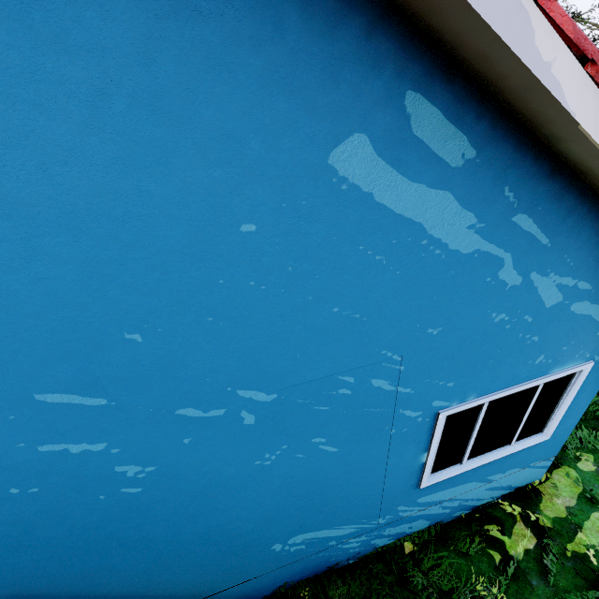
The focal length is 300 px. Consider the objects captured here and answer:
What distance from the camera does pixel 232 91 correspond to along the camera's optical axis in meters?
1.24

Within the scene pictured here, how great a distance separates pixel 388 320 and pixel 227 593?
3.97 metres

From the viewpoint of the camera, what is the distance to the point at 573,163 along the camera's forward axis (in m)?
1.86

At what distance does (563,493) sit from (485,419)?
3.14 metres

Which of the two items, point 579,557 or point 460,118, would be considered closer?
point 460,118

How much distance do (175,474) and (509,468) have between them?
4.51 metres

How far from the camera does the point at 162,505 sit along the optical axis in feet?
7.95

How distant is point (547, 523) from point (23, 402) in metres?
6.59

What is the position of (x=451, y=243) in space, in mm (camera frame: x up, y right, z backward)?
(364, 995, -1959)

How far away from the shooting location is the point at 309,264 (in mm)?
1731

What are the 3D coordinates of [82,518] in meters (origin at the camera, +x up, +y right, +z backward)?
(-1.62, -1.61, -2.22)

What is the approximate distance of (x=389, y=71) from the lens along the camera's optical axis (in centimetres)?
137

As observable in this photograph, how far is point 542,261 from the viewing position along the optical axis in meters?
2.30

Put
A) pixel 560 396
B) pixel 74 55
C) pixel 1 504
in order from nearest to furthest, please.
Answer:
pixel 74 55, pixel 1 504, pixel 560 396

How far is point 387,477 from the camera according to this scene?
3311mm

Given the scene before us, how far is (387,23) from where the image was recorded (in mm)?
1274

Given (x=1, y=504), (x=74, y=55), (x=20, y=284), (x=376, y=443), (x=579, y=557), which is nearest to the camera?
(x=74, y=55)

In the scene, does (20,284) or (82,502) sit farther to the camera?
(82,502)

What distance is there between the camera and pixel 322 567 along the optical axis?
4043 millimetres

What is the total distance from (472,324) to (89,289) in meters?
2.62

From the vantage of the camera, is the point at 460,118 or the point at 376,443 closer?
the point at 460,118

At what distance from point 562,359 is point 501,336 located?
1159 millimetres

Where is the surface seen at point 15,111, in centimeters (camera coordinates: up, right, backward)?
(68, -103, -108)
